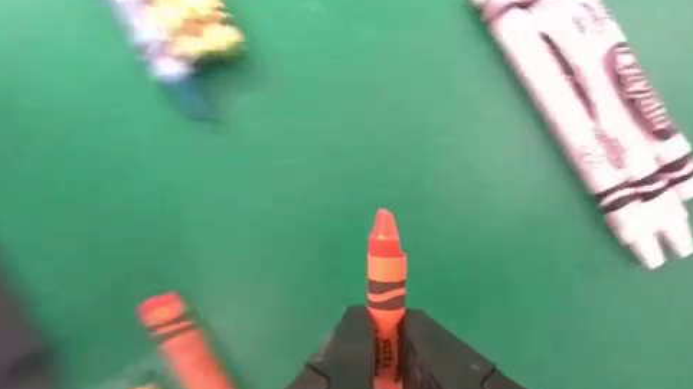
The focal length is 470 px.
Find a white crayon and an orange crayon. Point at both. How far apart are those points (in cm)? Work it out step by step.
White crayon: at (538, 71), depth ~ 12.8 cm
Orange crayon: at (176, 332), depth ~ 15.7 cm
Offset in the image plane ~ 13.4 cm
Depth offset = 15.7 - 12.8 = 2.9 cm
Straight-line distance = sqrt(offset in the image plane**2 + depth offset**2) = sqrt(13.4**2 + 2.9**2) = 13.7 cm
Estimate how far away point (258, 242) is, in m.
0.150
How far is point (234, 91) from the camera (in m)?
0.144
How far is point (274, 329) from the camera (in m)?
0.153
